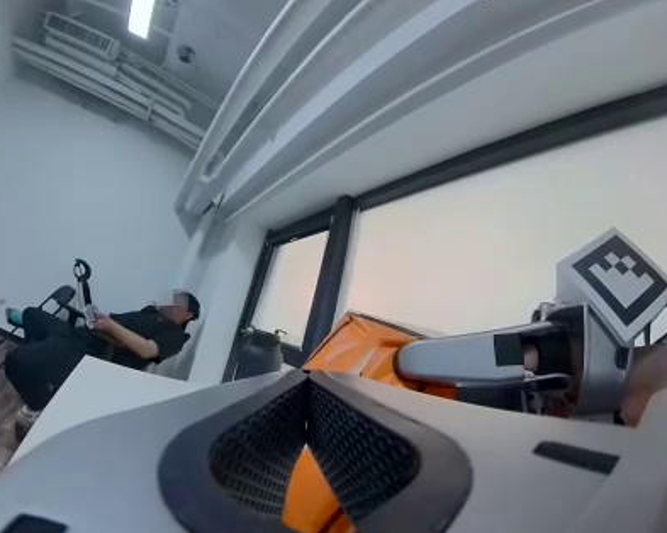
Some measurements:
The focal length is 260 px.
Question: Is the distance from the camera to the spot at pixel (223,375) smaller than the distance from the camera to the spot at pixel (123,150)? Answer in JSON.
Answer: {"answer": true}

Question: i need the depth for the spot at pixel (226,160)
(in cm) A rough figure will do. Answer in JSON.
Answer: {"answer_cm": 160}

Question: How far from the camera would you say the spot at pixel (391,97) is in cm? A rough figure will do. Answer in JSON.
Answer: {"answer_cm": 98}

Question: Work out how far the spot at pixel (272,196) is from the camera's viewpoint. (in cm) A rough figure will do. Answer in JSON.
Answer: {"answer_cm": 159}

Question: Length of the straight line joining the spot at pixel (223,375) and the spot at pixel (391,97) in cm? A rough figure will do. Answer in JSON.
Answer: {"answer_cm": 211}

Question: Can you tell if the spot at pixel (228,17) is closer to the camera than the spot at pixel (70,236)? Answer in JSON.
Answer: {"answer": true}

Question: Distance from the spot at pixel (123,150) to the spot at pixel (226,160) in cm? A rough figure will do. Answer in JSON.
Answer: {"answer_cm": 177}

